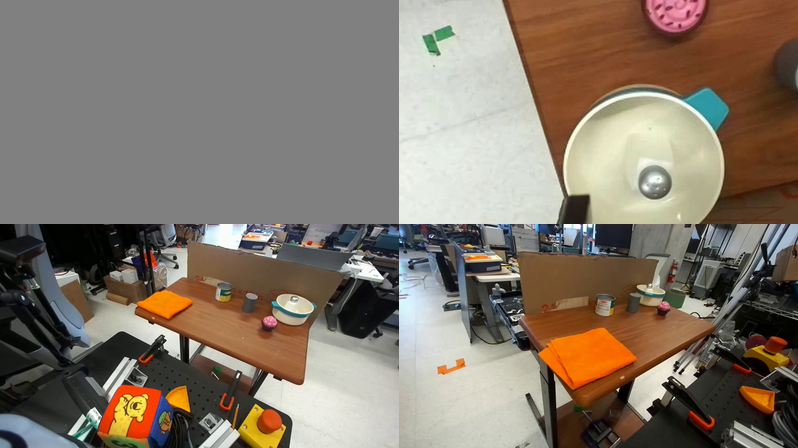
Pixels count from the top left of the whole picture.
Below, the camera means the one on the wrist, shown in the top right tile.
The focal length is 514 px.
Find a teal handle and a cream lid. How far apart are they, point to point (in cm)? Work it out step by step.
Teal handle: at (709, 108), depth ≈ 38.8 cm
Cream lid: at (641, 136), depth ≈ 42.4 cm
Gap across the image ≈ 5.4 cm
Depth gap = 42.4 − 38.8 = 3.6 cm
Straight-line distance = √(gap across the image² + depth gap²) = √(5.4² + 3.6²) = 6.5 cm
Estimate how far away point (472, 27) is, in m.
1.16
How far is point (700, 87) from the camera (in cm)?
43.6
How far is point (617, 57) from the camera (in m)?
0.43
